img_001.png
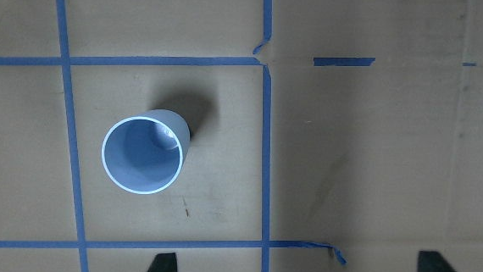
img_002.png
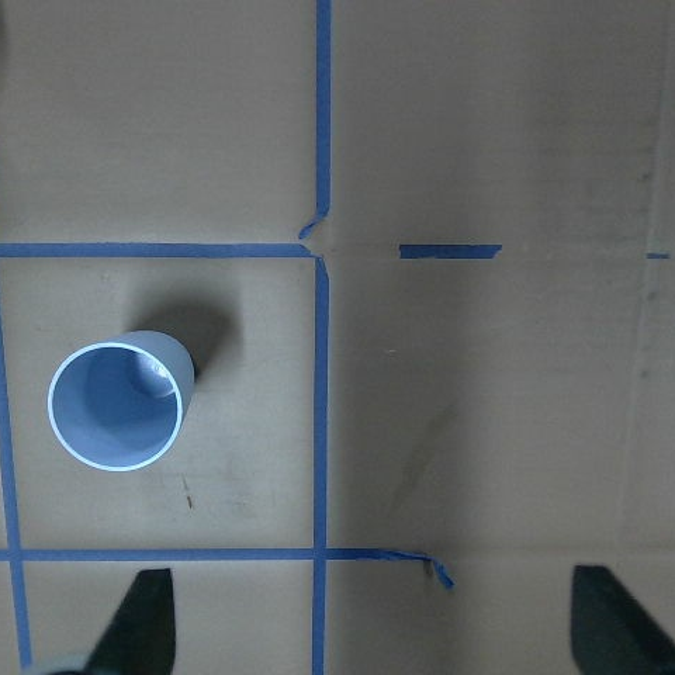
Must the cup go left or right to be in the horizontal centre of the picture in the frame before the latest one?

right

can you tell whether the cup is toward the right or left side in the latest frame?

left

